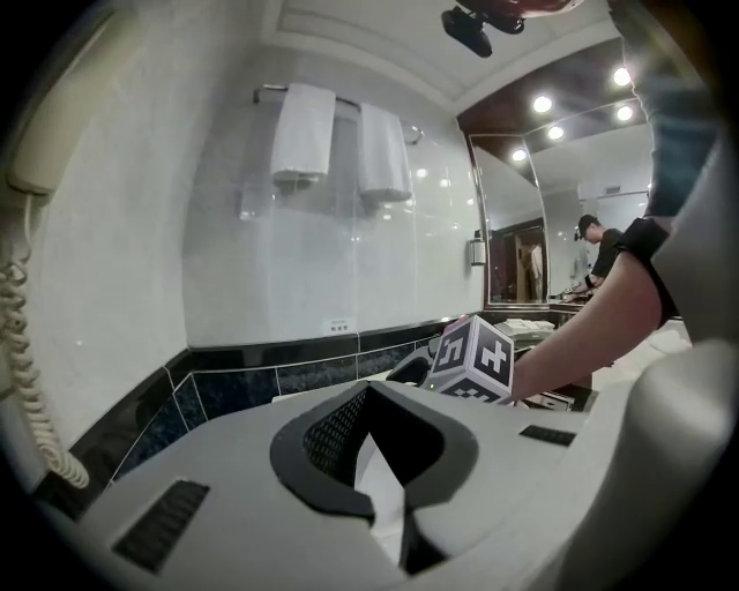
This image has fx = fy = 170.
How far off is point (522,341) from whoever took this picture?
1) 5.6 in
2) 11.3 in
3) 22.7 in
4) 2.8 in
3) 22.7 in
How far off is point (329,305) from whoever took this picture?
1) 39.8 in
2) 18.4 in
2) 18.4 in
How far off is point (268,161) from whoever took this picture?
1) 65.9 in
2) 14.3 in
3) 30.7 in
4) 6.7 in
2) 14.3 in
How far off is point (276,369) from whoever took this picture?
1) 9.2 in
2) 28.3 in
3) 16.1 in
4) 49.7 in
3) 16.1 in
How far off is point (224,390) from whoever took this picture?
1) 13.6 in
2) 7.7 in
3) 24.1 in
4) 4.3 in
1) 13.6 in
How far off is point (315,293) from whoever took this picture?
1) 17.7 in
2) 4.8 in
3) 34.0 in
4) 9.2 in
1) 17.7 in
